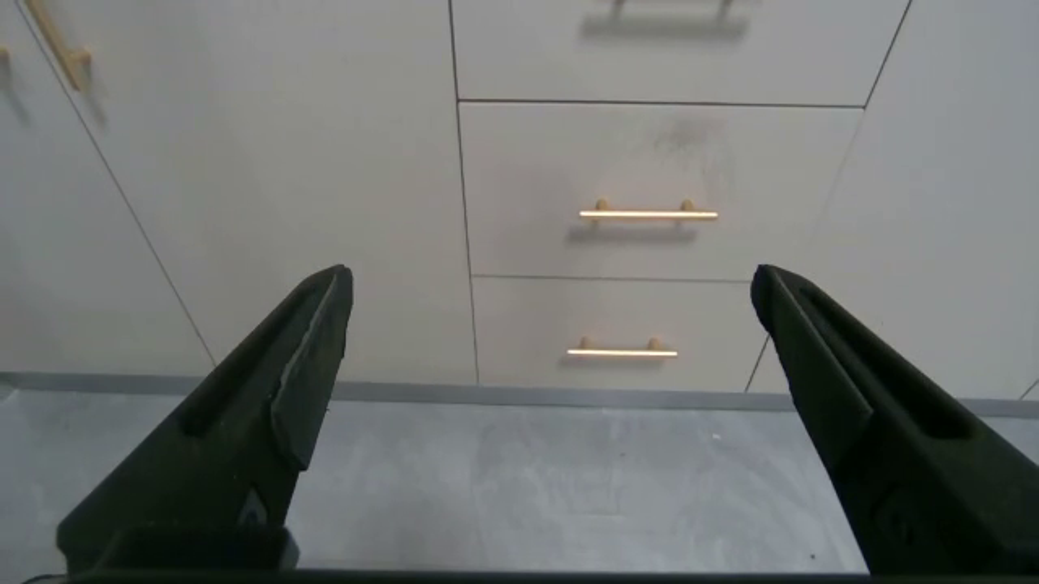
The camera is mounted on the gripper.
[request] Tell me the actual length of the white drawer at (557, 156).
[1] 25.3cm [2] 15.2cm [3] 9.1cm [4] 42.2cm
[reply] 4
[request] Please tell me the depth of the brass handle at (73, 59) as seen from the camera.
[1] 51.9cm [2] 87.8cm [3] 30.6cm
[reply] 1
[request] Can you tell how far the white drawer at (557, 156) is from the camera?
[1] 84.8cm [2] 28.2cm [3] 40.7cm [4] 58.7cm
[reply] 4
